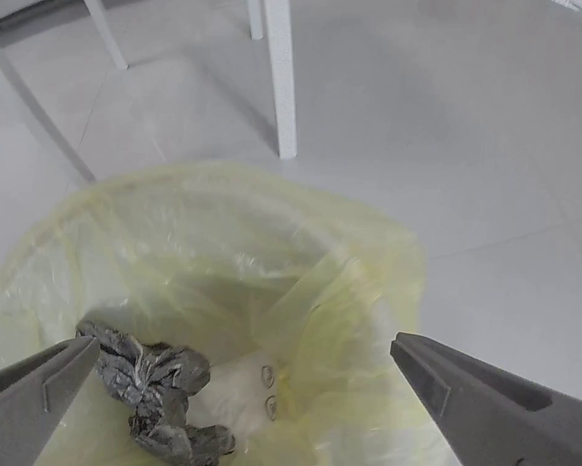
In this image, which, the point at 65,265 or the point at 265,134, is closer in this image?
the point at 65,265

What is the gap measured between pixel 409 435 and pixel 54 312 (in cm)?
21.6

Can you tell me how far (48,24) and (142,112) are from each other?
900 mm

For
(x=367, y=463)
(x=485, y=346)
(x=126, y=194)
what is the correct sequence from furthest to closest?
(x=485, y=346) → (x=126, y=194) → (x=367, y=463)

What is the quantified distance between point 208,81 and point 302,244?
554 mm

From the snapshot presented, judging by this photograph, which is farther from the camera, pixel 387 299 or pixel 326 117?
pixel 326 117

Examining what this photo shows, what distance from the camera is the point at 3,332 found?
0.489ft

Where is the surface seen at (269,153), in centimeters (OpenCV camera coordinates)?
(-3.4, -12.7, 49.4)

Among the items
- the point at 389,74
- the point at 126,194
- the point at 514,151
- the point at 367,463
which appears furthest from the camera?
the point at 389,74

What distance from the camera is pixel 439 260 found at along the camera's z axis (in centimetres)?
40.7

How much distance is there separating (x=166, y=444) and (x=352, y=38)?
769 millimetres

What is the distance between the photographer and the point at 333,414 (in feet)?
0.521

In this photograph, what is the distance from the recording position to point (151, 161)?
0.499m

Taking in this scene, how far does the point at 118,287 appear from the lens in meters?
0.199

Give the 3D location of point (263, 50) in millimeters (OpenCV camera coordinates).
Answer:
(-53, -402, 628)

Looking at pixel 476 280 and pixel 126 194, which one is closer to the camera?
pixel 126 194

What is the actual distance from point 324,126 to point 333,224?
39.0 cm

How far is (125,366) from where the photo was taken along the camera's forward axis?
0.640ft

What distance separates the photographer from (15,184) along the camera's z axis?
0.489 meters

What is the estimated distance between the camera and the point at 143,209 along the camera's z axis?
0.177 meters

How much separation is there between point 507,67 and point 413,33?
23.0 cm

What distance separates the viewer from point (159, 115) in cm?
54.9

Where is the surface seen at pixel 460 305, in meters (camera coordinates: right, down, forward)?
(0.211, 0.094, 0.380)
